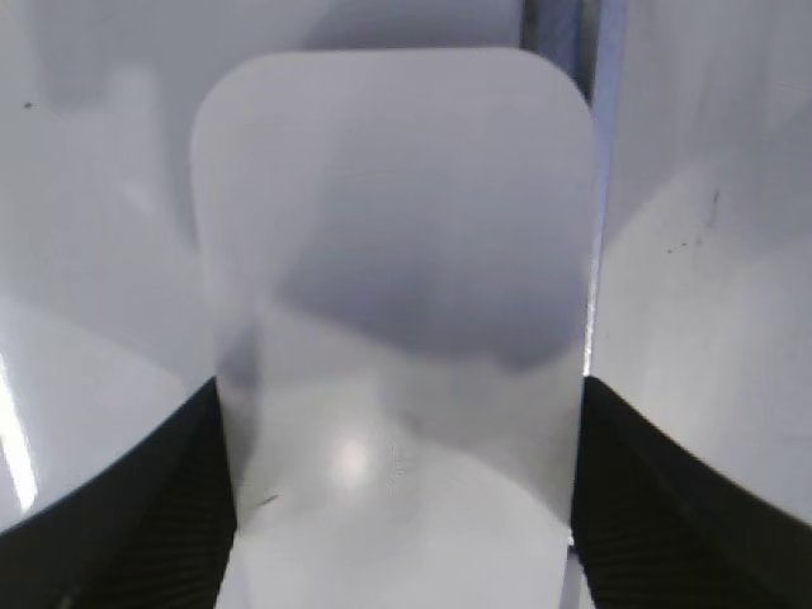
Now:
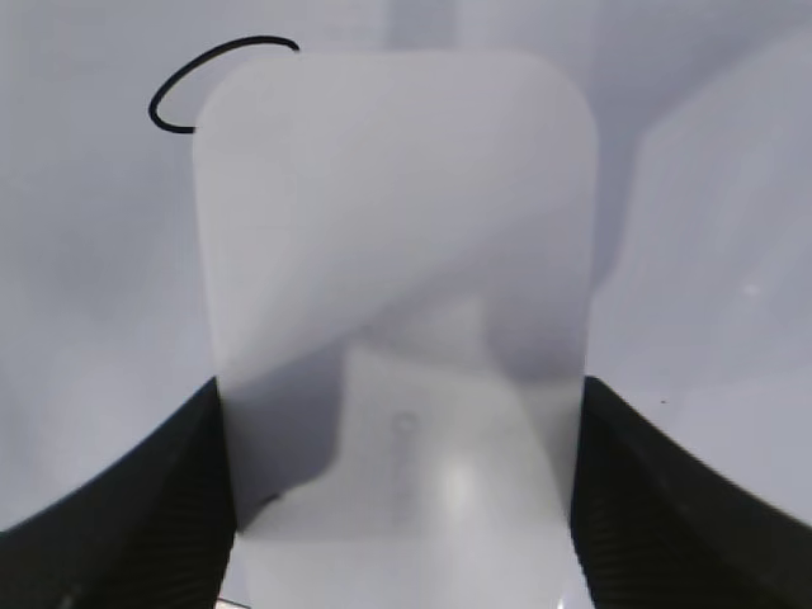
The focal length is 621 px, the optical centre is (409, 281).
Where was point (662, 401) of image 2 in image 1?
[130, 128]
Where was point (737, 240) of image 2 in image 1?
out of view
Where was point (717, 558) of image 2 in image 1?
on the gripper
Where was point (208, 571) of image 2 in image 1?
on the gripper
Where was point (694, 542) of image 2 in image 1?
on the gripper
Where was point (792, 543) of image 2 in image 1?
on the gripper
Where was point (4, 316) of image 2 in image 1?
out of view
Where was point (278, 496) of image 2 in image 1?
moved
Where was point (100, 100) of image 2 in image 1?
out of view
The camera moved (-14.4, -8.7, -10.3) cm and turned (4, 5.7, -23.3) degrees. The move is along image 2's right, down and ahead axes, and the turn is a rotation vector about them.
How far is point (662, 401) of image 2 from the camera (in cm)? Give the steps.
Match in image 1: (130, 128)
Lens distortion: small
Without the rotation = (130, 128) rotated by (-4, -5.7, 23.3) degrees = (139, 54)
Parallax in x = 139 - 662 = -523 px
Pixels from centre = 139 - 409 = -270 px
Depth = (focal length · move right - pixels from centre · move ahead) / parallax = (621 · (-14.4) - (-270) · (-10.3)) / (-523) = (-8942.4 - 2781) / (-523) = -11723.4 / (-523) = 22.4 cm
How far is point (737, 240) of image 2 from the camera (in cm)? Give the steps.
Match in image 1: out of view, so can't triangulate
Depth by eye ≈ 20.7 cm
